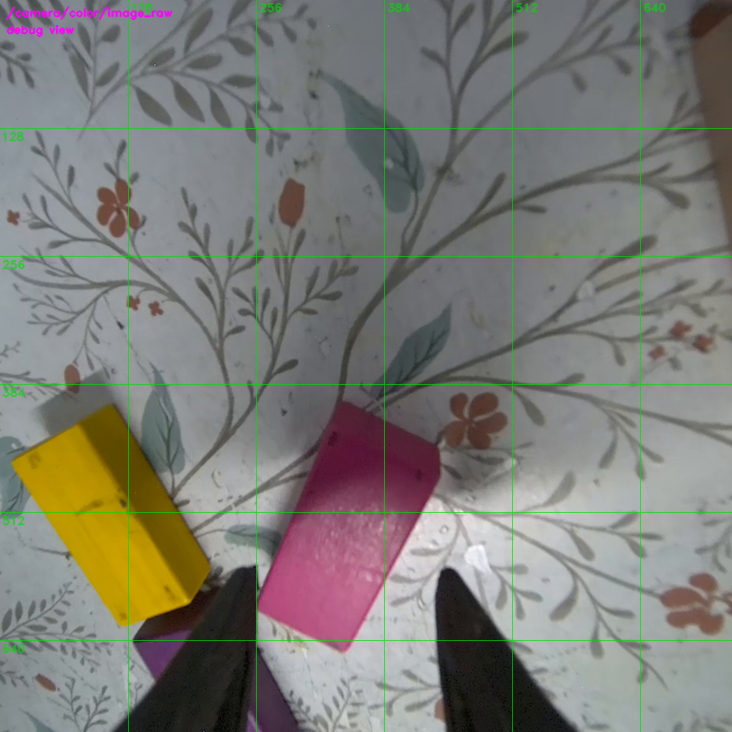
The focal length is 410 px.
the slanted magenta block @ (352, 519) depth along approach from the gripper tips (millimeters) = 12
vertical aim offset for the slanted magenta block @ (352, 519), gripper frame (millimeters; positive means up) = 9
